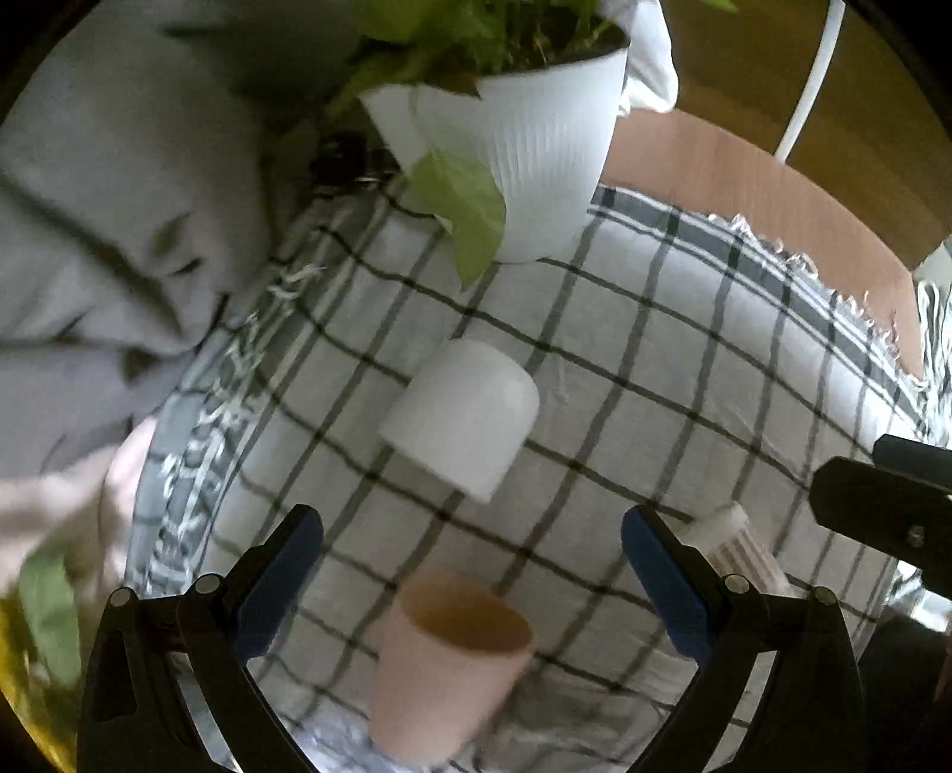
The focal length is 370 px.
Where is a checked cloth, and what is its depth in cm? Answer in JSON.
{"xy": [655, 333], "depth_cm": 21.8}
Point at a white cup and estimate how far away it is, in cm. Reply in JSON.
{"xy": [462, 414], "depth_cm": 16.5}
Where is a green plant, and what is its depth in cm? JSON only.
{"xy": [524, 137], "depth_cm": 12.3}
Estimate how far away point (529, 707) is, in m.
0.18
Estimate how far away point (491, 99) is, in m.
0.10
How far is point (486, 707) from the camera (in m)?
0.13
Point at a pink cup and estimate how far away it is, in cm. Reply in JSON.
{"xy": [447, 660], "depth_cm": 12.9}
